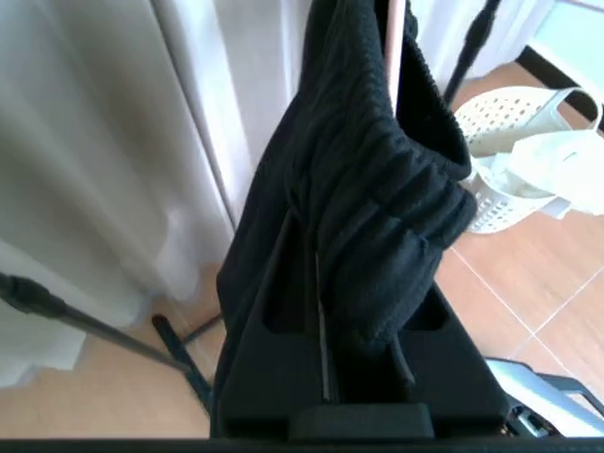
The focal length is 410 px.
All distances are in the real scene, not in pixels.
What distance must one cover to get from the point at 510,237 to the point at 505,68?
773 mm

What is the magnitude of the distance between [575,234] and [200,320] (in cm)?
126.8

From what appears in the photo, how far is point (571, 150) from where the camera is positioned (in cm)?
112.4

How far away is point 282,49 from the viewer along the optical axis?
2.396 feet

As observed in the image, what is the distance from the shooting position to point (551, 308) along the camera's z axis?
50.43 inches

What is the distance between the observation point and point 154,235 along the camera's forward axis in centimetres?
93.7

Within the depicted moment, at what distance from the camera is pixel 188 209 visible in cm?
97.4

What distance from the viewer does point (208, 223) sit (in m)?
1.048

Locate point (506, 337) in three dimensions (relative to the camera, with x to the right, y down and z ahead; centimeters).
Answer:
(62.0, 33.7, 124.3)

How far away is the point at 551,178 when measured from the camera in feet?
3.627

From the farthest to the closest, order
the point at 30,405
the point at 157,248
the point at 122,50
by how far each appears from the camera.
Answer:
the point at 30,405 → the point at 157,248 → the point at 122,50

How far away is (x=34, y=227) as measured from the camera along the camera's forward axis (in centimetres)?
71.6

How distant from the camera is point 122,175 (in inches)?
29.64

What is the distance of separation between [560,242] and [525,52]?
805 mm

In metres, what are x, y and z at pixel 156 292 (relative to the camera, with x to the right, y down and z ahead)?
(-0.424, 0.191, 1.215)

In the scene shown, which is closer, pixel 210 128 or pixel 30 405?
pixel 210 128

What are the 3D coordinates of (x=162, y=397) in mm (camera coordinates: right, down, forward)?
(-392, 480, 1171)

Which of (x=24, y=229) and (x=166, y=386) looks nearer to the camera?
(x=24, y=229)

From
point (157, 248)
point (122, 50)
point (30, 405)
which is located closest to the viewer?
point (122, 50)

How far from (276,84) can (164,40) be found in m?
0.264

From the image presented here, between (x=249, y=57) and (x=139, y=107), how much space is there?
0.712 ft

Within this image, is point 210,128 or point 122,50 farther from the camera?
point 210,128

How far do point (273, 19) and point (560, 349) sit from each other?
1221mm
